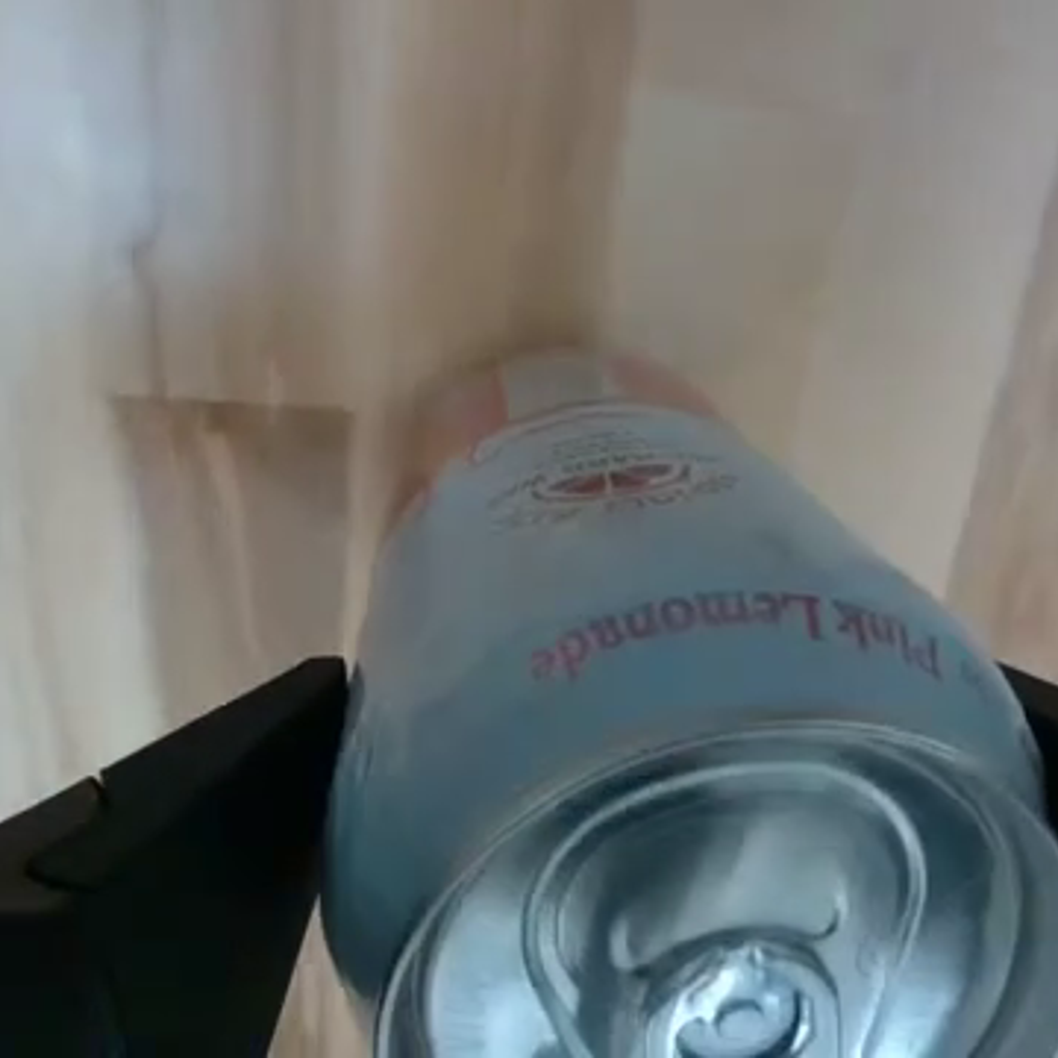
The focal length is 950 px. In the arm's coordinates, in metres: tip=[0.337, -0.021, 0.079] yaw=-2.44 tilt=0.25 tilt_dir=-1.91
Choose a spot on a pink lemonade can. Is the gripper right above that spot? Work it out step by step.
Pink lemonade can: at (689, 706)
Going straight down, the gripper lands at: (652, 704)
Offset right in the image ≈ -0.009 m (measured in the arm's xy plane; from this camera angle, the point appears right of the landing spot)
Offset up in the image ≈ 0.016 m
Image right, in the arm's axes = (cos(yaw), sin(yaw)) = (cos(-2.44), sin(-2.44)) = (-0.764, -0.645)
Image up, in the arm's axes = (-sin(yaw), cos(yaw)) = (0.645, -0.764)
Move = offset right × image right + offset up × image up = -0.009 × (-0.764, -0.645) + 0.016 × (0.645, -0.764) = (0.017, -0.006) m
Target = tip + move = (0.337, -0.021) + (0.017, -0.006) = (0.354, -0.027) m
Length of the move = √(0.017² + (-0.006)²) = 0.018 m
Lined up (within 0.02 m)? 0.018 < 0.02, so yes
